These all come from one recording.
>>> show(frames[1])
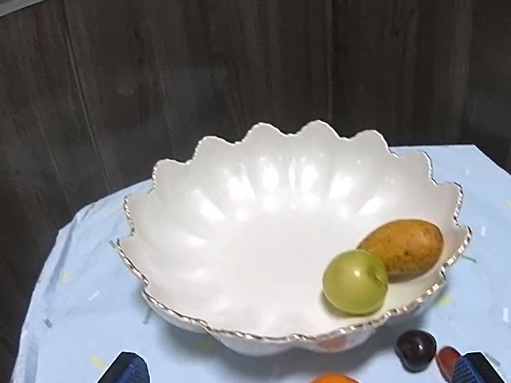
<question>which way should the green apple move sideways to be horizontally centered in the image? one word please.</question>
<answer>left</answer>
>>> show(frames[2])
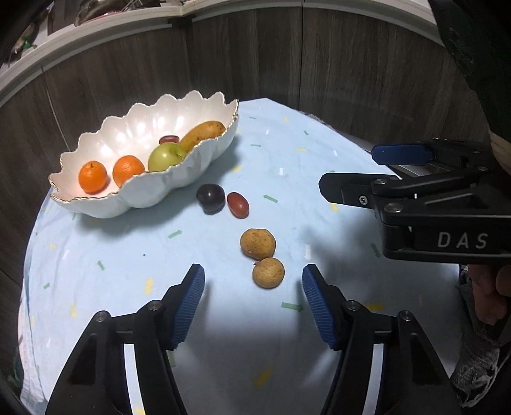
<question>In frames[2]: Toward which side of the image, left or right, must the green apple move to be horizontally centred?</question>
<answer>right</answer>
